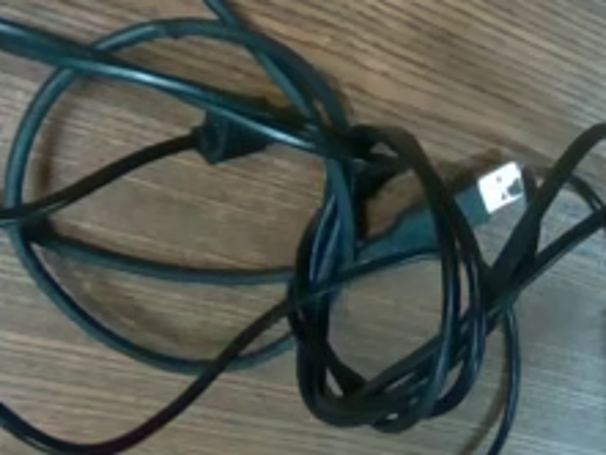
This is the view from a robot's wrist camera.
From the viewpoint of this photo, the spot at (248, 26) is 229 mm away.
The distance separating the spot at (196, 354) and the spot at (12, 330) is roughly 48 mm.
Measured from the camera, the spot at (132, 316) is 250 mm away.
The spot at (464, 37) appears at a camera distance of 239 mm.
